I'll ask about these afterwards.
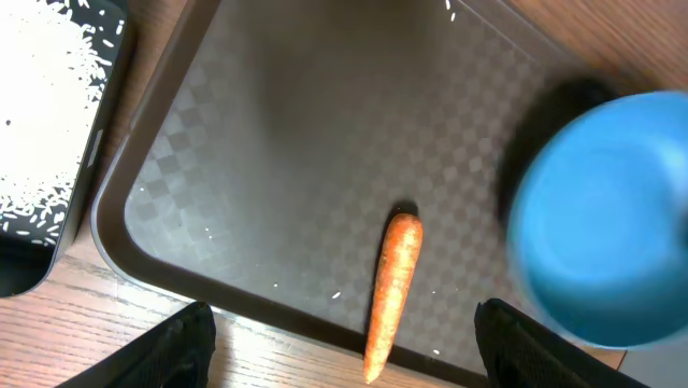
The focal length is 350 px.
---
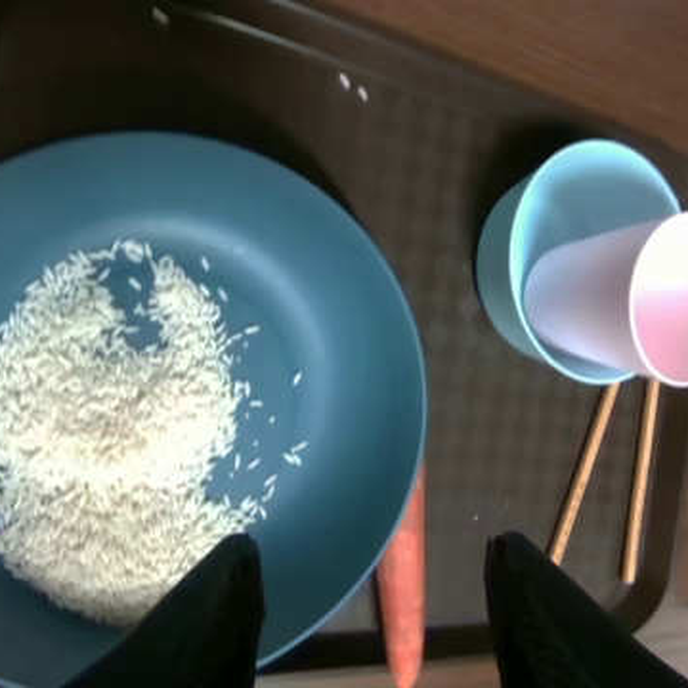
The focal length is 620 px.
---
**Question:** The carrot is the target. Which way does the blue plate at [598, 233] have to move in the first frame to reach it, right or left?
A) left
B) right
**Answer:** A

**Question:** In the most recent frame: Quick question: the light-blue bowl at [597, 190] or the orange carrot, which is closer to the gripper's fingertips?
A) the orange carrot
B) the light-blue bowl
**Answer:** A

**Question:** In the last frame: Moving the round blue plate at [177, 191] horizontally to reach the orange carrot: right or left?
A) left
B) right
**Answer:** B

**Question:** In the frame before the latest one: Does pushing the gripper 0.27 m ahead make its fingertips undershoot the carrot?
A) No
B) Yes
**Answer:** A

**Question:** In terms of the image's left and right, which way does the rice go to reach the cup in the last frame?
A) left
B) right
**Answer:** B

